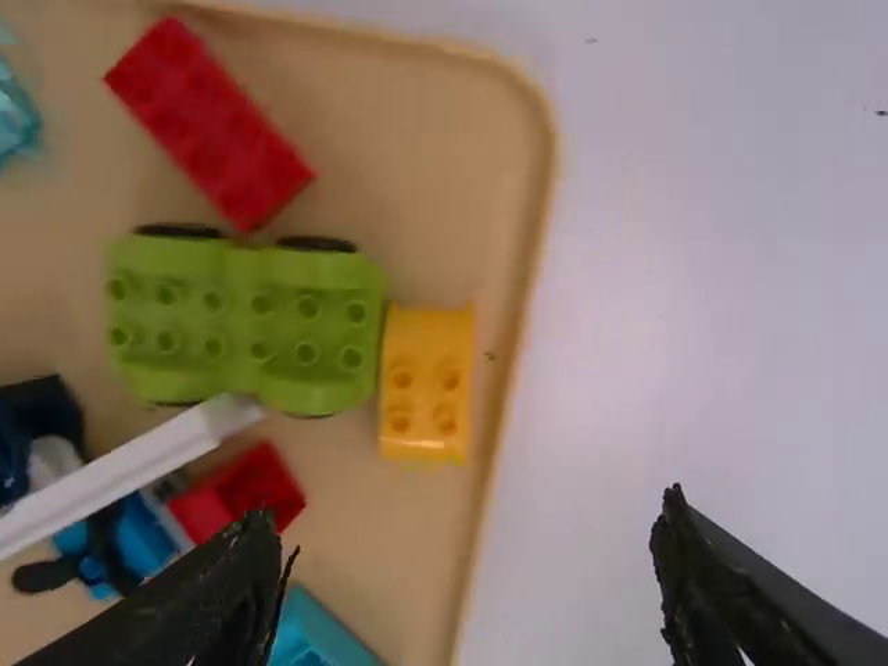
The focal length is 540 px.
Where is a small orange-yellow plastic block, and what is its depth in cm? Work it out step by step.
Position in the image: (426, 343)
Opposite edges: (423, 459), (429, 310)
Apparent size = √((429 - 423)² + (459 - 310)²) = 149 px
True size ≈ 5.5 cm
Depth = focal length × true size / apparent size = 540 × 5.5 / 149 = 19.9 cm
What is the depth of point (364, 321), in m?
0.18
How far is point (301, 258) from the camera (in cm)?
17.5
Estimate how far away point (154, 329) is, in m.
0.18
